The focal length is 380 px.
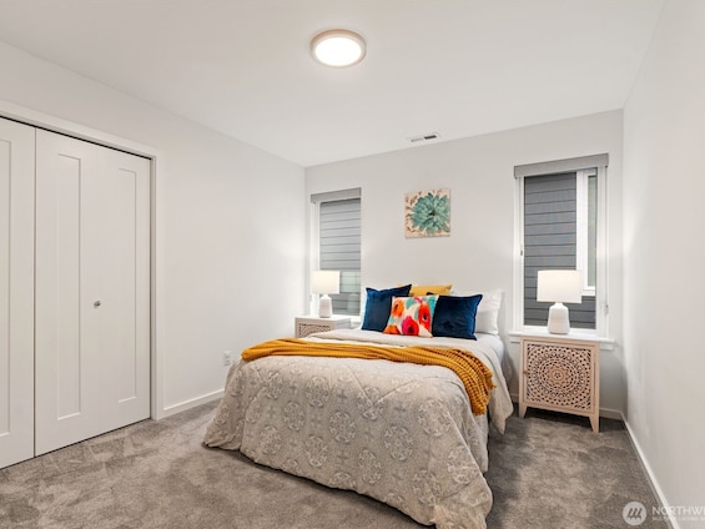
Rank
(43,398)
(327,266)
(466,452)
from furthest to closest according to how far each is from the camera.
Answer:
(327,266) > (43,398) > (466,452)

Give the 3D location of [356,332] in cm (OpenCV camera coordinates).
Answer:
(3, 58, 327)

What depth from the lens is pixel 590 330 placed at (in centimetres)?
341

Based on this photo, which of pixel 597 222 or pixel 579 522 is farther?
pixel 597 222

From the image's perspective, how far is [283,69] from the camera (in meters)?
2.53

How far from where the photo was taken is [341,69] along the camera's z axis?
8.31 feet

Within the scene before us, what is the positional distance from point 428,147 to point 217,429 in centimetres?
323

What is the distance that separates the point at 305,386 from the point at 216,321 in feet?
5.68

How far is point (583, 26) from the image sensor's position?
7.05 ft

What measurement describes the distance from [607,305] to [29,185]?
4319mm

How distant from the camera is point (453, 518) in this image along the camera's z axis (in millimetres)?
1666

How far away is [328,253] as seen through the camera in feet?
15.7

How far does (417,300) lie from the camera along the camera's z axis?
330 centimetres

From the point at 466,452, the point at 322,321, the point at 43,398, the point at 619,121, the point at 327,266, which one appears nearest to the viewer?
the point at 466,452

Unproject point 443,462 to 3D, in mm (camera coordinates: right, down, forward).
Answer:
(405, 885, 1738)

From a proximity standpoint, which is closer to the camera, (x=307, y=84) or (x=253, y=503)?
(x=253, y=503)

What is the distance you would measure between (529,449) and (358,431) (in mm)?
1306

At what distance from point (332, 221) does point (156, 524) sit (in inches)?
140

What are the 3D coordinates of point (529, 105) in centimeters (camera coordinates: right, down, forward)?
(140, -126, 312)

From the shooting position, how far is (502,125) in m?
3.52

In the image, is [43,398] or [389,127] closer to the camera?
[43,398]

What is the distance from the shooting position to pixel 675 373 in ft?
5.79

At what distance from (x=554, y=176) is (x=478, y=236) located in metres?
0.83
